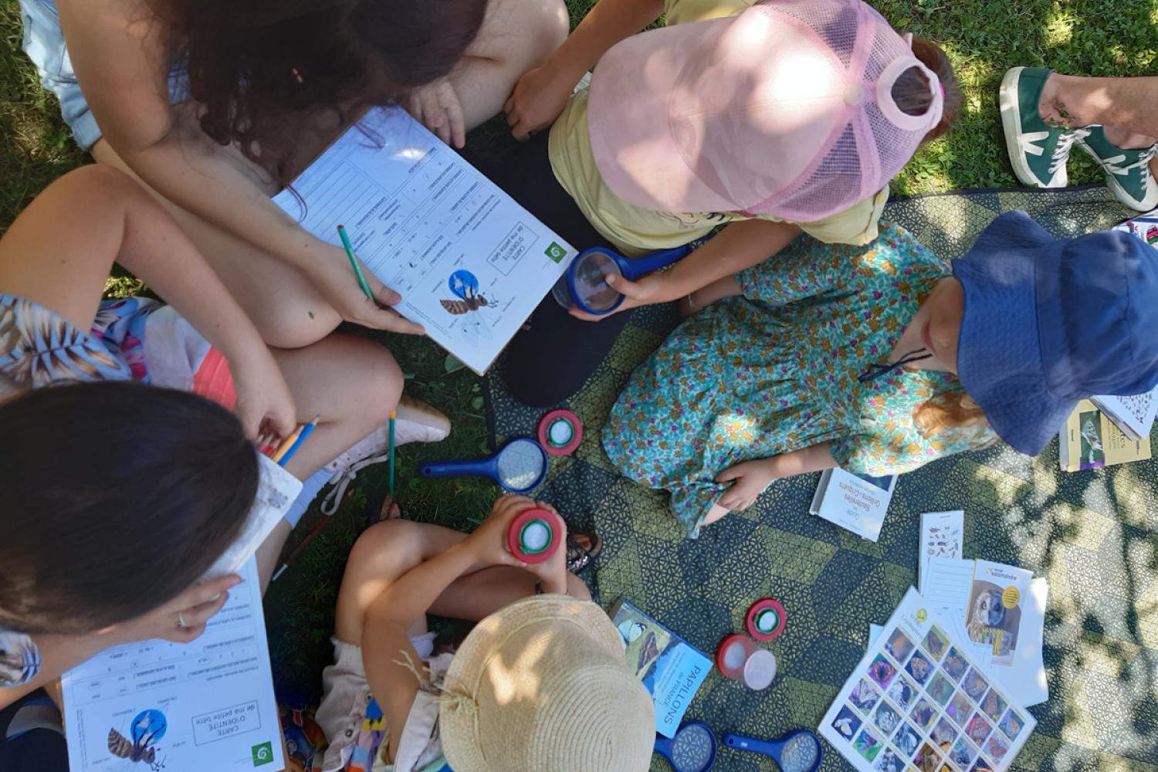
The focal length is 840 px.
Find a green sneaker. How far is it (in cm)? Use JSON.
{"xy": [1033, 131], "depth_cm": 137.3}
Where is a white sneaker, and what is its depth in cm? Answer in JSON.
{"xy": [380, 445], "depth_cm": 105.7}
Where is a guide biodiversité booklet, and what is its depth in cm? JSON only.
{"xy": [660, 663], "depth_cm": 114.8}
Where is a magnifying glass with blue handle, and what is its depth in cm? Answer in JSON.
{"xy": [597, 271], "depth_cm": 100.4}
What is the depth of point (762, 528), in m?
1.233
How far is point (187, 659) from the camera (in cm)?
82.7
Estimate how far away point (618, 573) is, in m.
1.160
